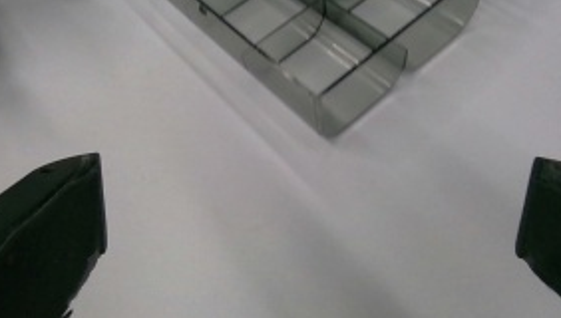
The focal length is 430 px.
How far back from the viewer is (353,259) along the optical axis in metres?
0.198

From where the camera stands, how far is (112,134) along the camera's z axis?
0.251m

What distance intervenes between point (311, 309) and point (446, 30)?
6.31 inches

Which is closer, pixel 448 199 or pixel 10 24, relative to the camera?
pixel 448 199

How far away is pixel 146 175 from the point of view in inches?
9.22

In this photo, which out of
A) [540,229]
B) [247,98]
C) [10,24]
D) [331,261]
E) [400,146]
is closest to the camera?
[540,229]

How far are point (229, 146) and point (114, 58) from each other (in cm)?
11.2

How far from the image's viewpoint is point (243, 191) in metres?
0.222

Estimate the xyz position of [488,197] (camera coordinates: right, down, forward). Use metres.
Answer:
(0.096, 0.018, 0.203)

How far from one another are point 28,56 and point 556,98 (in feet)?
1.078

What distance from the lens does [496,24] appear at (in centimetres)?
25.0

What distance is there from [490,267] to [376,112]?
0.301ft

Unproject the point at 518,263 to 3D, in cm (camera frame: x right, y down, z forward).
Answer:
(10.0, 4.4, 18.8)

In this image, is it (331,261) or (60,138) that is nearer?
(331,261)

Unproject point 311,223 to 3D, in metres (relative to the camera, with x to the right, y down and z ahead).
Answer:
(0.014, 0.031, 0.209)

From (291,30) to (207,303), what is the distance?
5.97 inches

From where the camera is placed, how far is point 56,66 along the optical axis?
0.285 m

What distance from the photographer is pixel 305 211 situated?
212 millimetres

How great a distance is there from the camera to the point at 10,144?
0.259 meters

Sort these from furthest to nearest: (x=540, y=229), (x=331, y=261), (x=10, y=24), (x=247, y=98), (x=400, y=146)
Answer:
1. (x=10, y=24)
2. (x=247, y=98)
3. (x=400, y=146)
4. (x=331, y=261)
5. (x=540, y=229)

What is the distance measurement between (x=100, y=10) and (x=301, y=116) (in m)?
0.183

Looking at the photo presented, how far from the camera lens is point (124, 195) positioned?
23.0 centimetres
